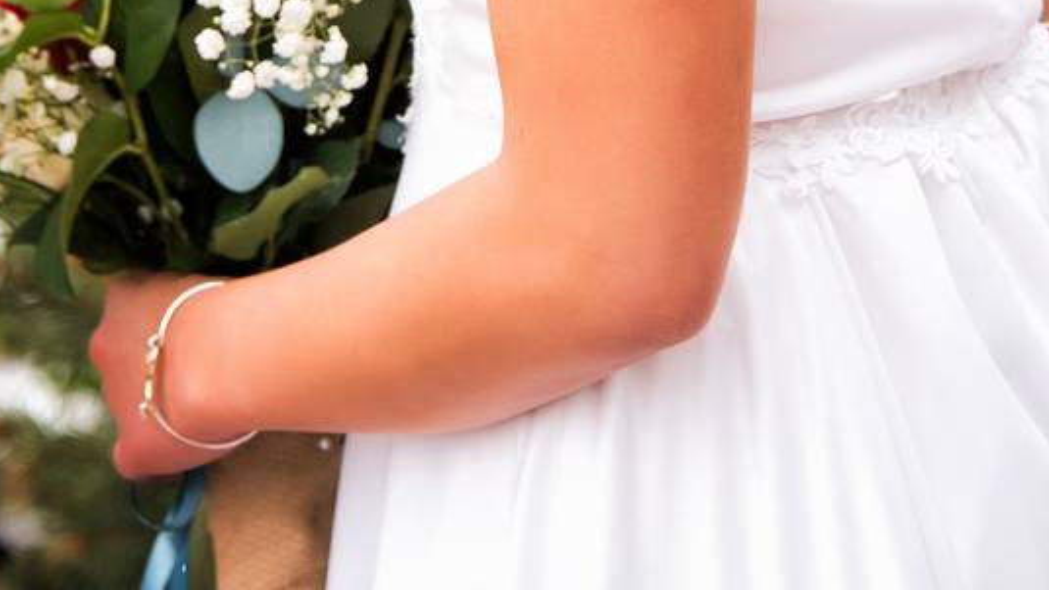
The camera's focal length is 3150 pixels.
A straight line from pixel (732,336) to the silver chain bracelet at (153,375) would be 9 inches long.
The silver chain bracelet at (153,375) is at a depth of 46 inches.
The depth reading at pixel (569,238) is 40 inches.
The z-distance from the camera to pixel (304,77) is 46 inches.
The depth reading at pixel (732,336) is 45 inches.
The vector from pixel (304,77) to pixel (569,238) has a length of 8 inches.
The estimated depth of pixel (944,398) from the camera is 46 inches.
